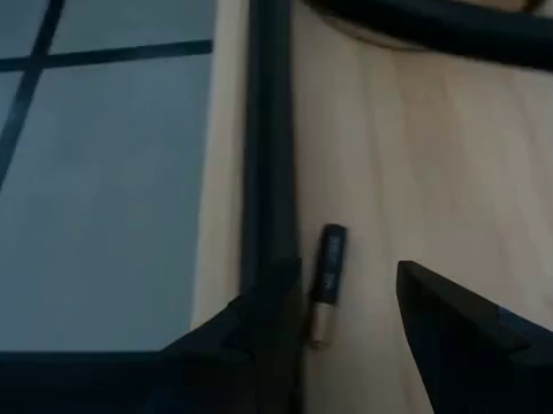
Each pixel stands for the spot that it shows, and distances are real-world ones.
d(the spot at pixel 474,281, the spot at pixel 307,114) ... 0.093 m
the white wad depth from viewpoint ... No white wad visible
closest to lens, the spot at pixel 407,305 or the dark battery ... The spot at pixel 407,305
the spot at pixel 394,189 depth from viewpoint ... 0.139 m
